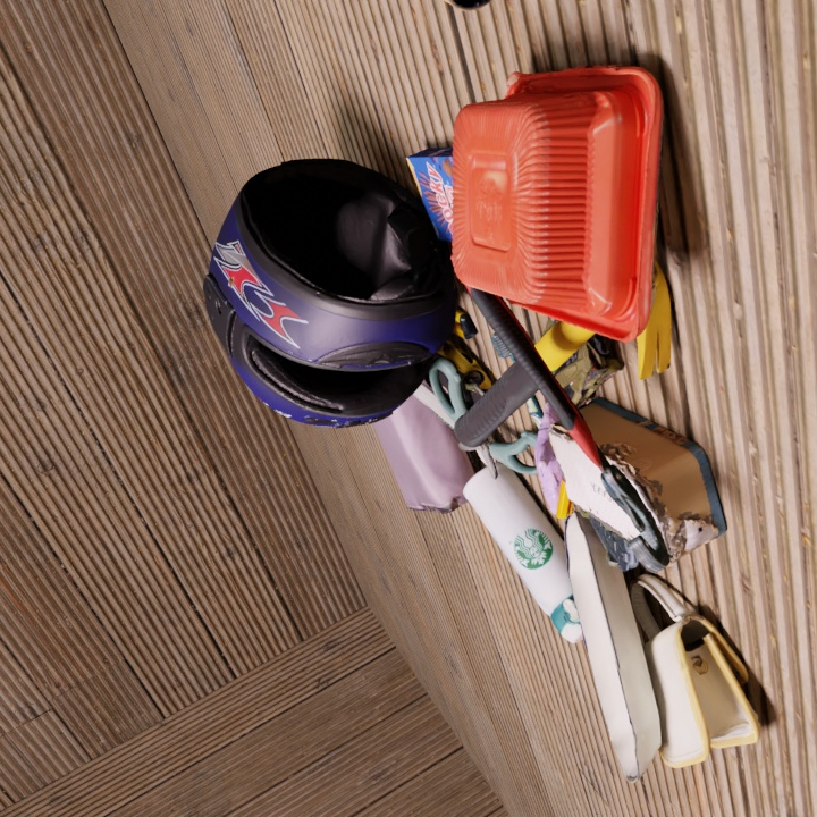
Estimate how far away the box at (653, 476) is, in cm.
85.4
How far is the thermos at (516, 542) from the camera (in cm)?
119.3
